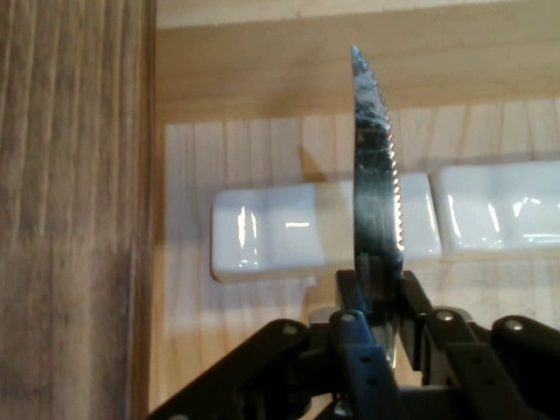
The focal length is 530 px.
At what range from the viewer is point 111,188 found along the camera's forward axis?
160 millimetres

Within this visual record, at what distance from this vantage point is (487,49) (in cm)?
21.9

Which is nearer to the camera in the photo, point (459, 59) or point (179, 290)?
point (459, 59)

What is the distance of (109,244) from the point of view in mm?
156

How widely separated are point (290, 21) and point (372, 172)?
0.219ft

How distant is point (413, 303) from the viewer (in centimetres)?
15.1

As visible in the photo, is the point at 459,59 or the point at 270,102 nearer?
the point at 459,59

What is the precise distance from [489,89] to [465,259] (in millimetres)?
82

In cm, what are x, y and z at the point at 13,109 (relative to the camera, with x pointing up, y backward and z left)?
(3.2, -17.0, 8.5)

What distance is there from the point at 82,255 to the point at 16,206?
27 mm

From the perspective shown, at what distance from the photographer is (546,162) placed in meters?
0.25

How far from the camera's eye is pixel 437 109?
27.3cm

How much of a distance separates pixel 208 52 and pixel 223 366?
0.14 m

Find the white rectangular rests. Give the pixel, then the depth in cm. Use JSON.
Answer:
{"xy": [319, 232], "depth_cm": 24.5}

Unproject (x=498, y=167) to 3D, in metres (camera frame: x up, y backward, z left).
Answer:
(0.019, -0.248, -0.101)

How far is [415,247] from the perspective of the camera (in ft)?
0.79

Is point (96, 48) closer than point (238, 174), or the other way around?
point (96, 48)

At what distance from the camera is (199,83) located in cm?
23.8
